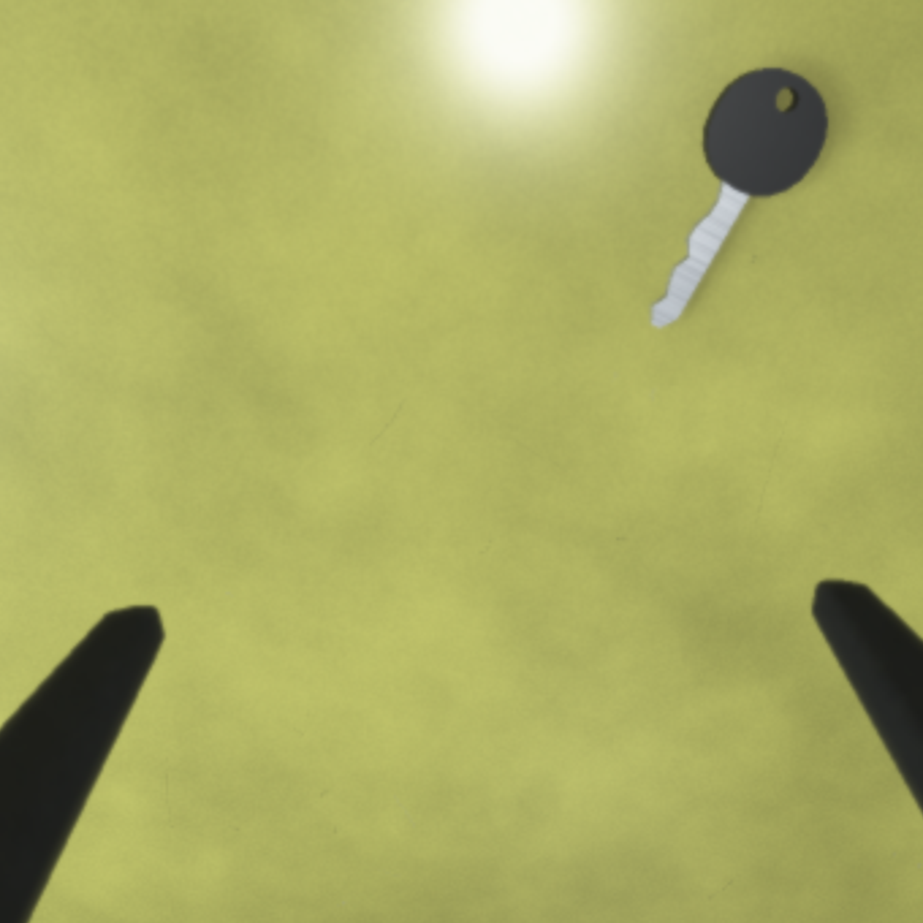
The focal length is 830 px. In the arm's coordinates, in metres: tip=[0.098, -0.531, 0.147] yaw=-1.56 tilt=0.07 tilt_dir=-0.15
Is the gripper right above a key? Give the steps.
Key: pixel (747, 164)
Going straight down, the gripper lands at: (479, 401)
Error right in the picture ≈ 0.049 m
Error up in the picture ≈ 0.044 m
Picture right, in the arm's axes = (cos(yaw), sin(yaw)) = (cos(-1.56), sin(-1.56)) = (0.011, -1.000)
Picture up, in the arm's axes = (-sin(yaw), cos(yaw)) = (1.000, 0.011)
Move = error right × picture right + error up × picture up = 0.049 × (0.011, -1.000) + 0.044 × (1.000, 0.011) = (0.045, -0.049) m
Goal = tip + move = (0.098, -0.531) + (0.045, -0.049) = (0.143, -0.580) m
Distance to move = √(0.045² + (-0.049)²) = 0.067 m
Lined up (within 0.02 m)? 0.067 ≥ 0.02, so no
